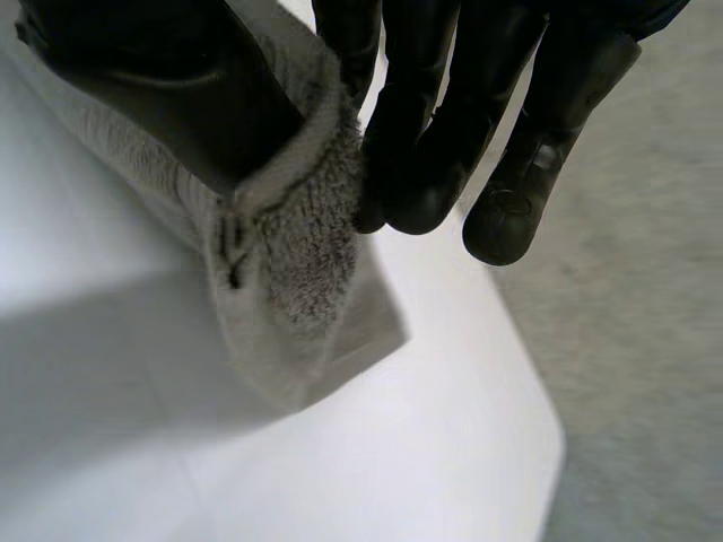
Query: Judging by depth only, is point (255,490) nearer to the viewer than point (463,328)?
Options: Yes | No
Result: Yes
Query: Judging by depth only, is point (537,435) nearer to the viewer than point (176,408)?
Options: Yes | No
Result: No
Query: Judging by depth only, is point (523,455) nearer to the viewer than point (159,499)?
Options: Yes | No
Result: No
Query: From where this photo was taken, how far away is point (123,486)?
Options: 4.9 cm | 10.3 cm | 21.4 cm
Result: 21.4 cm
